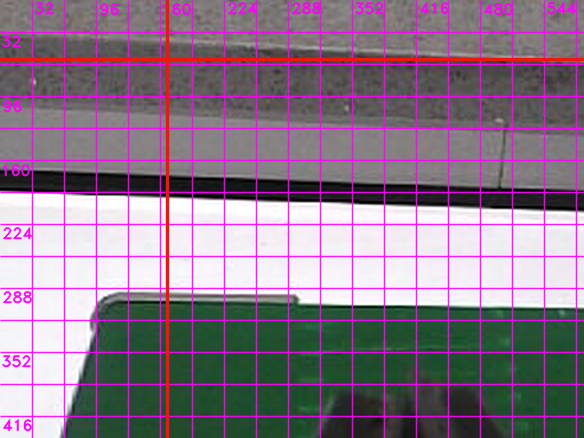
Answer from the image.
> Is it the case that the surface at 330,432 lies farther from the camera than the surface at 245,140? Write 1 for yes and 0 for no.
0
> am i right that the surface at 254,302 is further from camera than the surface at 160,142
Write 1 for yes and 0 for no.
0
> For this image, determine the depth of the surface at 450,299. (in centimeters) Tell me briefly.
The surface at 450,299 appears at a camera distance of 55.8 cm.
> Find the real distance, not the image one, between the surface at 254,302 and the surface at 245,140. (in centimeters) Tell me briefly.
The surface at 245,140 lies at a distance from the surface at 254,302 of about 19.3 cm.
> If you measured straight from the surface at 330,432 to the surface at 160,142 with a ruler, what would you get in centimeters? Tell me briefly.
distance from the surface at 330,432 to the surface at 160,142 is roughly 53.1 cm
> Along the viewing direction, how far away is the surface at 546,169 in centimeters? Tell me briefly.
From the lens, the surface at 546,169 is about 62.0 cm away.
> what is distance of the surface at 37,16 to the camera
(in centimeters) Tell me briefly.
Relative to the camera, the surface at 37,16 sits at a depth of 61.5 cm.
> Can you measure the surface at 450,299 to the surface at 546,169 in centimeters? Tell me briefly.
From the surface at 450,299 to the surface at 546,169 it is 11.3 cm.
